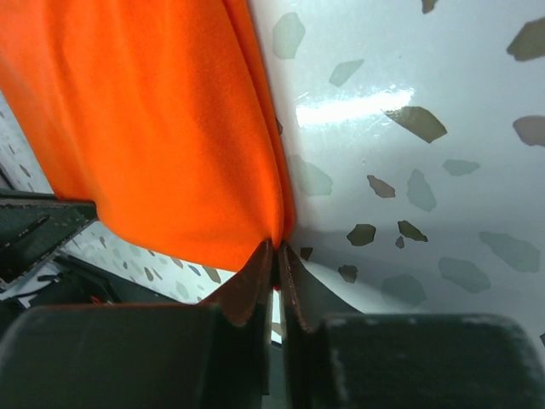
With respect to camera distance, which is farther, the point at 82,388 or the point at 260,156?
the point at 260,156

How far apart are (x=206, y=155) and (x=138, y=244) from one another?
4.67 inches

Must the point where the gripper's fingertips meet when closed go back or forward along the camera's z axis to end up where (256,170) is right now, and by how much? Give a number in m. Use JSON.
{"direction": "back", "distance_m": 0.019}

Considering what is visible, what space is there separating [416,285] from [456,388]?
0.098 metres

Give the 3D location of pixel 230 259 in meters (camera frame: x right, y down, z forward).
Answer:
(-0.024, 0.025, 0.167)

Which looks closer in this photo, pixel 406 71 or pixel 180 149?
pixel 406 71

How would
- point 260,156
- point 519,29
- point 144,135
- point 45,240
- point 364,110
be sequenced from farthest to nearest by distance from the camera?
point 45,240 > point 144,135 > point 260,156 > point 364,110 > point 519,29

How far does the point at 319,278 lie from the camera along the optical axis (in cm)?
15.2

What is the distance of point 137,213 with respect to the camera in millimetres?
201

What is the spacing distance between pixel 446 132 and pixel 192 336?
0.081 m

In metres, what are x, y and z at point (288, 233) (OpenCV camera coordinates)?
(0.004, 0.010, 0.145)

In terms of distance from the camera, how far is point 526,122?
7.5cm

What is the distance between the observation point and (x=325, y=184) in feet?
0.396

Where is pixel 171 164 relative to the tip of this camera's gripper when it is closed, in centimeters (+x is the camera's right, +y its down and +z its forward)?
(-4.8, -3.9, 0.4)

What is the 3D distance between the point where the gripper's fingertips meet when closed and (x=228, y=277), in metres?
0.068

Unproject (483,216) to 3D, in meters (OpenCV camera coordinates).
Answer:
(0.057, 0.002, 0.093)

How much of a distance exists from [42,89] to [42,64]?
0.070 ft

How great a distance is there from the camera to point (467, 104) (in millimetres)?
81

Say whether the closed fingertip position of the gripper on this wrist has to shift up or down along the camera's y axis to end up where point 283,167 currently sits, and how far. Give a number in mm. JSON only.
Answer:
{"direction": "up", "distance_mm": 34}

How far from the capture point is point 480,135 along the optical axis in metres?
0.082

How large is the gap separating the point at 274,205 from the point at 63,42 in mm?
133

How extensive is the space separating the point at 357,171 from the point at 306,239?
0.044 metres

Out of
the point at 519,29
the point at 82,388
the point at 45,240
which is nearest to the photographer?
the point at 82,388

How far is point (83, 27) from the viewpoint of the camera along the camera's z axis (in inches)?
5.82

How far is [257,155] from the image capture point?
126 mm

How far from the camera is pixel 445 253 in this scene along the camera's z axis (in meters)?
0.106

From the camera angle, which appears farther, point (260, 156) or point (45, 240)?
point (45, 240)
